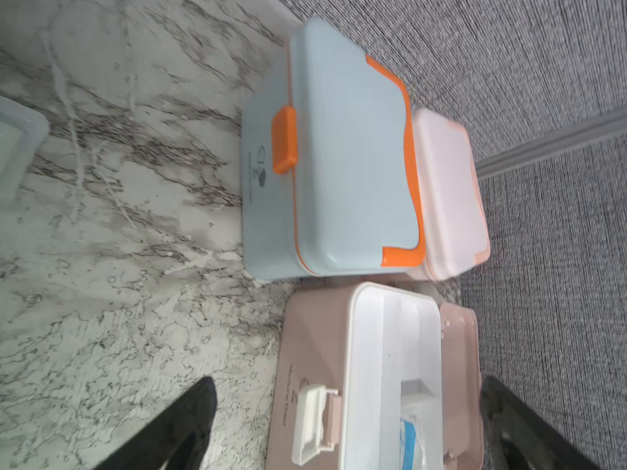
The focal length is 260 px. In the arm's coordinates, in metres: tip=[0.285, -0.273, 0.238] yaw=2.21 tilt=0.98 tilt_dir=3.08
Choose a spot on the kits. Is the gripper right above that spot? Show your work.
Kits: at (315, 347)
Where the gripper would land: (180, 335)
Gap right in the image ≈ 0.101 m
Gap up in the image ≈ -0.012 m
Image right, in the arm's axes = (cos(yaw), sin(yaw)) = (cos(2.21), sin(2.21)) = (-0.597, 0.803)
Image up, in the arm's axes = (-sin(yaw), cos(yaw)) = (-0.803, -0.597)
Move = gap right × image right + gap up × image up = 0.101 × (-0.597, 0.803) + (-0.012) × (-0.803, -0.597) = (-0.051, 0.088) m
Target = tip + move = (0.285, -0.273) + (-0.051, 0.088) = (0.234, -0.185) m
Length of the move = √((-0.051)² + 0.088²) = 0.102 m
Lined up (within 0.02 m)? 0.102 ≥ 0.02, so no
